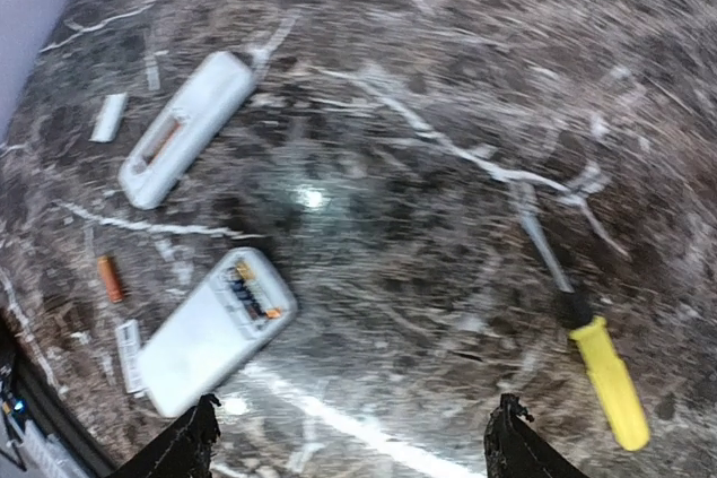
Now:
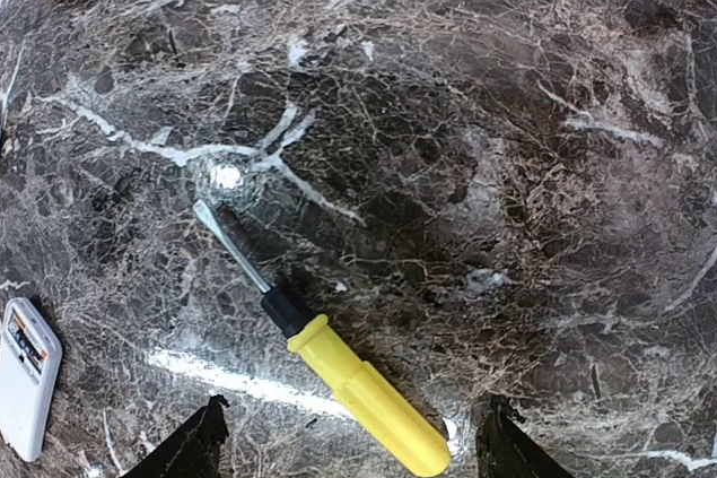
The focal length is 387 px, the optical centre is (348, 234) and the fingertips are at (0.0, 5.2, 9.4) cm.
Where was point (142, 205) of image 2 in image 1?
[454, 200]
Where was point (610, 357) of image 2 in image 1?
out of view
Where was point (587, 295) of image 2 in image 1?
out of view
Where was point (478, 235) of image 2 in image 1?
[687, 282]
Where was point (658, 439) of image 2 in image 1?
out of view
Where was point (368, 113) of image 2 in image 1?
[640, 187]
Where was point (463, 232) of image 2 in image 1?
[680, 278]
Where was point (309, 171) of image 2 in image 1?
[601, 215]
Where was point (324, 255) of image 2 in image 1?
[601, 276]
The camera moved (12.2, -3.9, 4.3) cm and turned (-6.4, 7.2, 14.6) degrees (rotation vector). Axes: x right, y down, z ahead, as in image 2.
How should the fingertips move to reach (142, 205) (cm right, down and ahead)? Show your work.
Match in image 1: (454, 200)
Lens distortion: too large to triangulate
Estimated depth ≈ 16.8 cm
Right of the camera ≈ -9.9 cm
Down from the camera ≈ -1.4 cm
Offset = (right, down, depth) − fingertips = (-9.9, -1.4, 16.8) − (0.0, 5.2, 9.4) = (-9.9, -6.6, 7.4) cm
Between the fingers? no
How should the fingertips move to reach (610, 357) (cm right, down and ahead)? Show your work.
Match in image 1: out of view, so can't triangulate
Estimated depth ≈ 12.9 cm
Right of the camera ≈ 10.8 cm
Down from the camera ≈ 5.1 cm
Offset = (right, down, depth) − fingertips = (10.8, 5.1, 12.9) − (0.0, 5.2, 9.4) = (10.8, -0.1, 3.5) cm
Between the fingers? no
